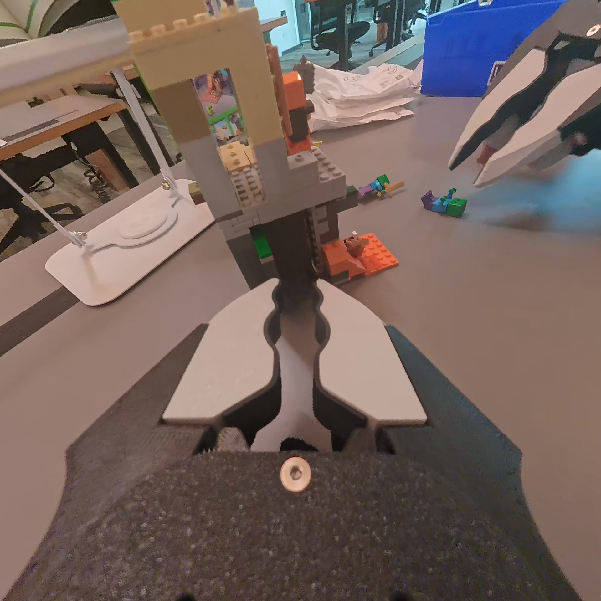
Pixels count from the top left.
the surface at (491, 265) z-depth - 208 millimeters
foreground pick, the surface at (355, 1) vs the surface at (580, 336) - The surface at (580, 336)
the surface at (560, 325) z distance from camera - 168 millimeters
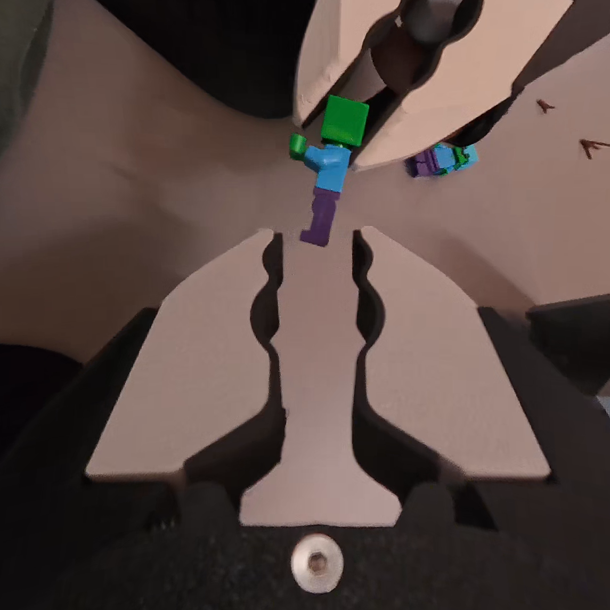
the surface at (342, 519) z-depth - 234 millimeters
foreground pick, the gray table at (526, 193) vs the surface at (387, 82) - The surface at (387, 82)
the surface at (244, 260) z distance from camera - 110 millimeters
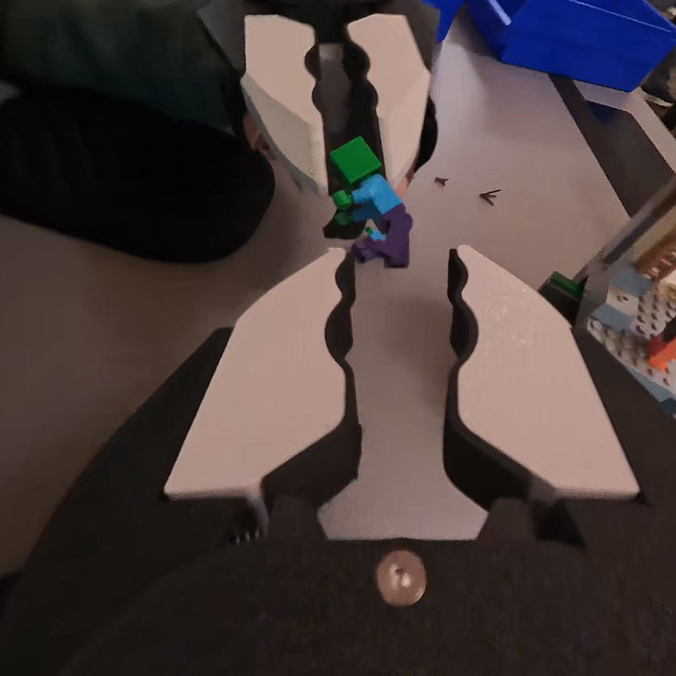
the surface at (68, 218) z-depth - 270 millimeters
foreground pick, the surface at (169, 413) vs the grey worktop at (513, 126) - The surface at (169, 413)
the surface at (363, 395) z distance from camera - 261 millimeters
